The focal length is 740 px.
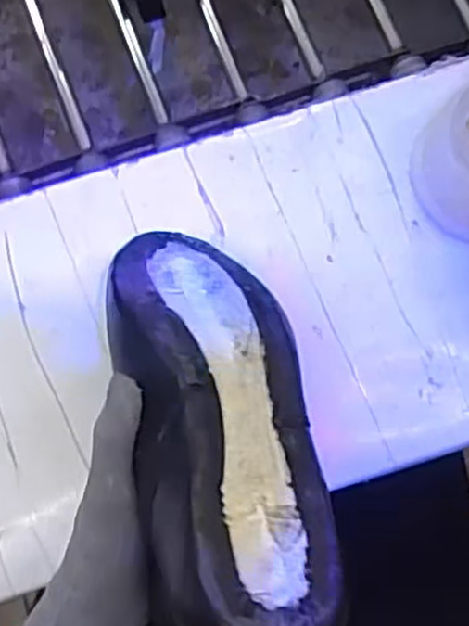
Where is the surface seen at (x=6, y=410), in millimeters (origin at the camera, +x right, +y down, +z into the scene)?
(-137, 58, 439)

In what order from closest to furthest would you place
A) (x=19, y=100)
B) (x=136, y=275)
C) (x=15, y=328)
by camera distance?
(x=136, y=275)
(x=15, y=328)
(x=19, y=100)

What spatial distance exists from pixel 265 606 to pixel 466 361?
0.776 feet

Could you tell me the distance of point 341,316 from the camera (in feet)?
1.491

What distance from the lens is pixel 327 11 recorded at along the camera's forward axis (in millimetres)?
703

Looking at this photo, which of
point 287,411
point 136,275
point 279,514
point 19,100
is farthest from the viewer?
point 19,100

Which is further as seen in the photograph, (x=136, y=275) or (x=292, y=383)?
(x=136, y=275)

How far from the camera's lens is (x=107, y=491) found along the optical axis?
346mm

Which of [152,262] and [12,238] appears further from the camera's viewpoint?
[12,238]

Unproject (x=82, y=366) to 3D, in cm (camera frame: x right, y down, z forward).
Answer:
(-9.2, 3.2, 44.4)

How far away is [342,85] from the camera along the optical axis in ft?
1.639

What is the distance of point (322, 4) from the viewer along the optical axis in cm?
70.5

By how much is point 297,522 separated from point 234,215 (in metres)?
0.223

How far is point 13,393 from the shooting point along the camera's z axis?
1.447 feet

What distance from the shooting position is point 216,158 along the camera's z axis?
0.469 meters

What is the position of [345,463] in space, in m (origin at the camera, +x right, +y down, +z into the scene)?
(0.064, 0.088, 0.438)

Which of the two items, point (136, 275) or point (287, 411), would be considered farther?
point (136, 275)

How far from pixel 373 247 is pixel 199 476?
217 millimetres

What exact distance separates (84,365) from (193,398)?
0.445 feet

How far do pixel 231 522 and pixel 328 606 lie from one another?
47 millimetres

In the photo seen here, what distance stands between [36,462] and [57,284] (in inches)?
4.24

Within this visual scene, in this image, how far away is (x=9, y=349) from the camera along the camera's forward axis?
0.444 metres

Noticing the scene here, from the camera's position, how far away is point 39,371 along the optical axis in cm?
44.4
